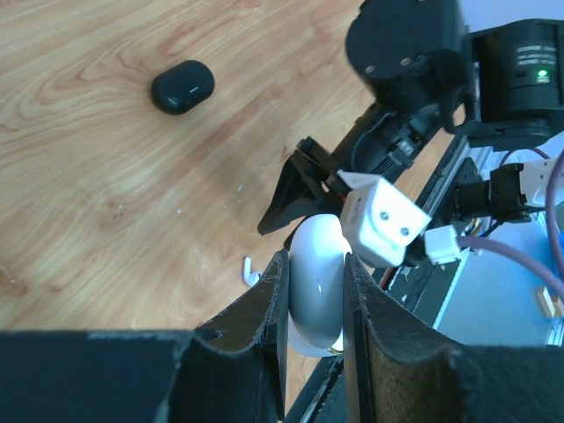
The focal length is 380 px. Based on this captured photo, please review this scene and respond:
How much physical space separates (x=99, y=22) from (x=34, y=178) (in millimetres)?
150

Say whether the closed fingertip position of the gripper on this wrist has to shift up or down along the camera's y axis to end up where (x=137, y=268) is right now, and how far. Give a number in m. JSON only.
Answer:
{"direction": "down", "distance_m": 0.031}

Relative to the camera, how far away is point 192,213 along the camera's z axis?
38.1 cm

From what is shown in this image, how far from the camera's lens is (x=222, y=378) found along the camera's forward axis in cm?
4.8

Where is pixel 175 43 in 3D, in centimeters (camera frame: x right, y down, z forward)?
(-10.5, -16.7, 39.2)

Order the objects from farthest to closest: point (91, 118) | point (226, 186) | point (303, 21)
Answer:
point (303, 21), point (226, 186), point (91, 118)

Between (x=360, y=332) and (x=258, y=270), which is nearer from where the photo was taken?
(x=360, y=332)

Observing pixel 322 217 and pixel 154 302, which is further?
pixel 154 302

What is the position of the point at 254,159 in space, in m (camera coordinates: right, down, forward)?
(-0.029, -0.057, 0.428)

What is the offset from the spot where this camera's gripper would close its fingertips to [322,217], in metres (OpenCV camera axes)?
(0.001, -0.017, 0.001)

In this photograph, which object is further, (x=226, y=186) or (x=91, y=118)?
(x=226, y=186)

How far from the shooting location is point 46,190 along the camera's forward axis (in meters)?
0.32

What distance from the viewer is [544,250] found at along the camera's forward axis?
866 mm

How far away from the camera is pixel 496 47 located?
0.25 meters

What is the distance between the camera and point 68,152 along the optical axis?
0.33 meters

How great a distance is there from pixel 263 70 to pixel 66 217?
26.1cm

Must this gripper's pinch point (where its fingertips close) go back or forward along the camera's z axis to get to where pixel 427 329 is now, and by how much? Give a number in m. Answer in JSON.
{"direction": "back", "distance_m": 0.073}

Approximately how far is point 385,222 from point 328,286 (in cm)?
9.8

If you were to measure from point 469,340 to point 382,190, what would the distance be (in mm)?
541

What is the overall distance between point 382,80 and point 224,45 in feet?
0.85

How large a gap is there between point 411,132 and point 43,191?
0.29 meters

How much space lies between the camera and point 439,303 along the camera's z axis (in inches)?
23.20

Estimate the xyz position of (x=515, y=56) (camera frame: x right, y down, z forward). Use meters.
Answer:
(0.158, -0.106, 0.243)

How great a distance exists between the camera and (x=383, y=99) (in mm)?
252

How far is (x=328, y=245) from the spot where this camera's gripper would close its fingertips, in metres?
0.01

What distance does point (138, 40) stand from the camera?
372mm

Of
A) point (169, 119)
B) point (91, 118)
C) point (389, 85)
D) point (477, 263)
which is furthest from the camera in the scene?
point (477, 263)
